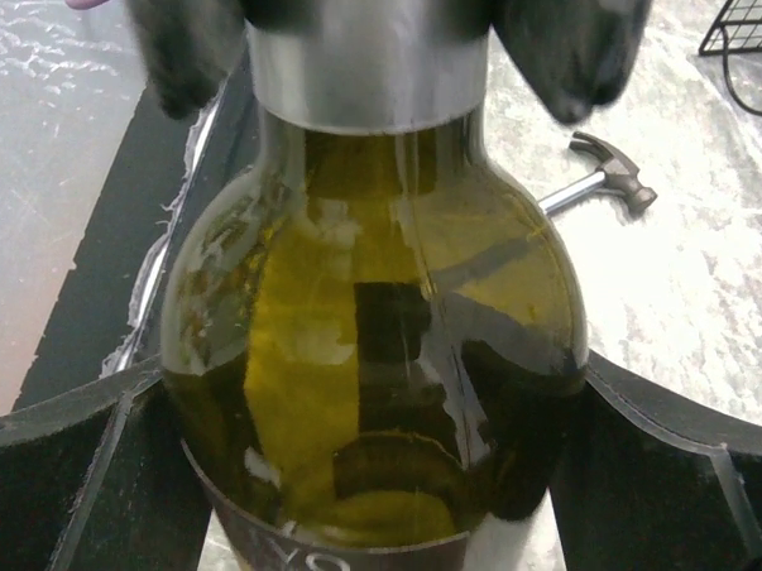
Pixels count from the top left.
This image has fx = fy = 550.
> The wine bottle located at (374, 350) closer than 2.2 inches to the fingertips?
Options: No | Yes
No
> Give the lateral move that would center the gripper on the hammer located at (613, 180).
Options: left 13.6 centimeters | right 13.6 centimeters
right 13.6 centimeters
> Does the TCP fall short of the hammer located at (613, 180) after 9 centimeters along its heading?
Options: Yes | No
Yes
